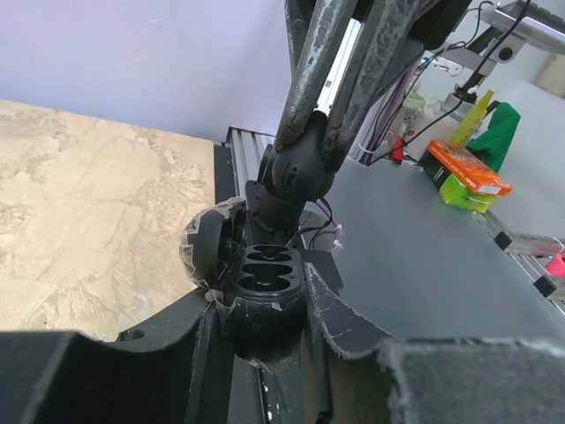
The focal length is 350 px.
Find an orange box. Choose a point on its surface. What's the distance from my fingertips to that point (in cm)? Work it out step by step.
Where the fingertips would meet: pixel (269, 271), depth ≈ 14.8 cm
Orange box: pixel (481, 180), depth ≈ 69.8 cm
Forward = object depth − fingertip depth = 69.8 − 14.8 = 55.0 cm
Right of the fingertips ≈ 40.3 cm
Down from the fingertips ≈ -9.4 cm
Distance = √(forward² + right² + down²) = √(55.0² + 40.3² + (-9.4)²) = 68.8 cm
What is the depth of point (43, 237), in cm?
37.3
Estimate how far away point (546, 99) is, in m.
2.244
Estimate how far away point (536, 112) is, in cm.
228.8
